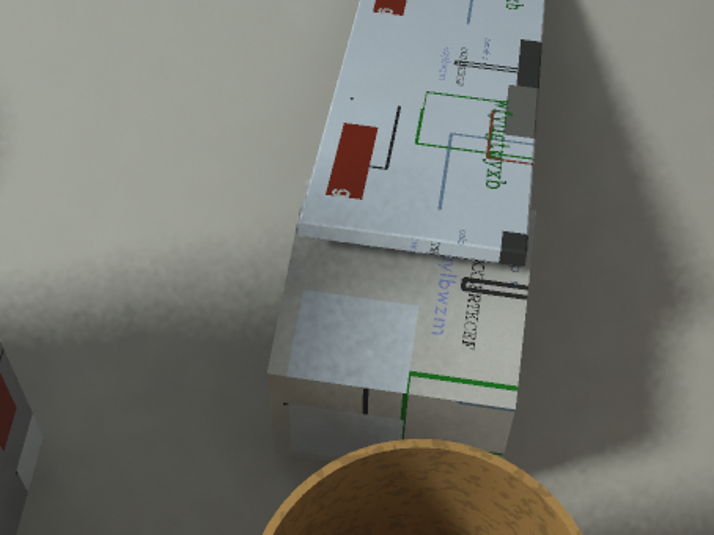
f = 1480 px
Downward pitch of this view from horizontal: 61°
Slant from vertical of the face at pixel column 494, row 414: 1°
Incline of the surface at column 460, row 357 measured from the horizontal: 0°
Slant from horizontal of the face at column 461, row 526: 87°
